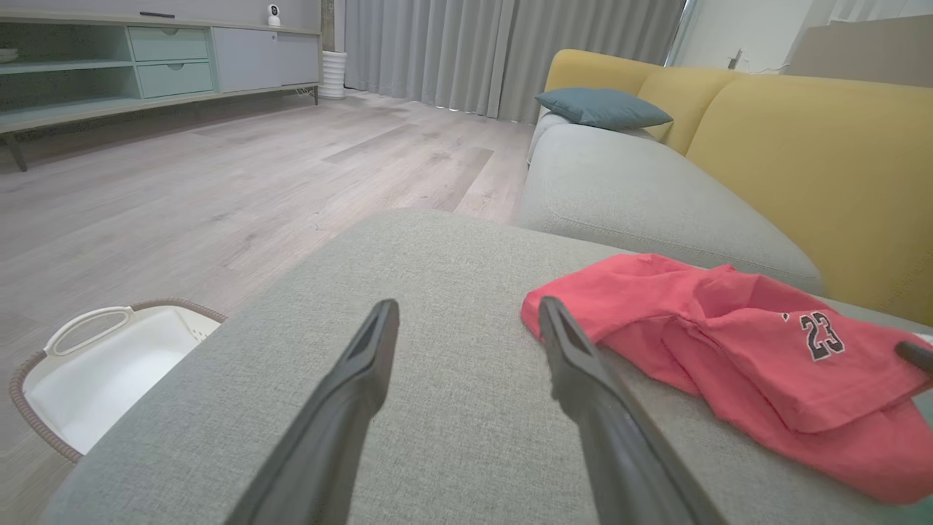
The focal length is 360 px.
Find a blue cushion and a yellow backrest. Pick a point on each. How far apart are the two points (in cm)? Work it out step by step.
Blue cushion: pixel (614, 110), depth ≈ 156.9 cm
Yellow backrest: pixel (814, 144), depth ≈ 78.5 cm
Difference in the image plane ≈ 46.5 cm
Depth difference = 156.9 − 78.5 = 78.4 cm
Straight-line distance = √(difference in the image plane² + depth difference²) = √(46.5² + 78.4²) = 91.2 cm
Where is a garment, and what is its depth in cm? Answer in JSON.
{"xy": [798, 374], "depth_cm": 22.5}
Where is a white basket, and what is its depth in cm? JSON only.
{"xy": [79, 383], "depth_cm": 47.1}
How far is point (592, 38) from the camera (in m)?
3.120
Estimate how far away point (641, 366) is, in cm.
25.7
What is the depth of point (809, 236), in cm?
73.3
